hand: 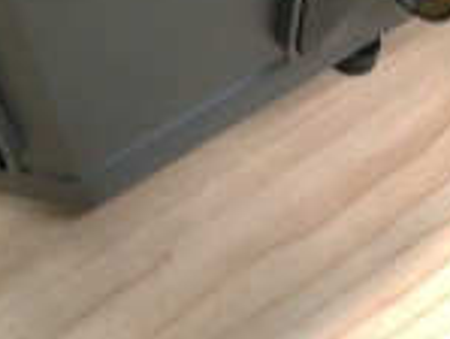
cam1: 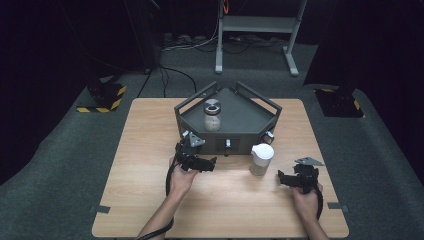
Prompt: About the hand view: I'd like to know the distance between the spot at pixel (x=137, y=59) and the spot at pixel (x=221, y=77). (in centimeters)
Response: 3.5 cm.

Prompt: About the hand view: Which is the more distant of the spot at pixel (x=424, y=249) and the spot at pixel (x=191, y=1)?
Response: The spot at pixel (x=424, y=249).

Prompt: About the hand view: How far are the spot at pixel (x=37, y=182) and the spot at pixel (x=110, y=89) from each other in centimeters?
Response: 4.0 cm.

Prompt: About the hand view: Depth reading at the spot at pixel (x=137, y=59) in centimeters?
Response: 14.9 cm.

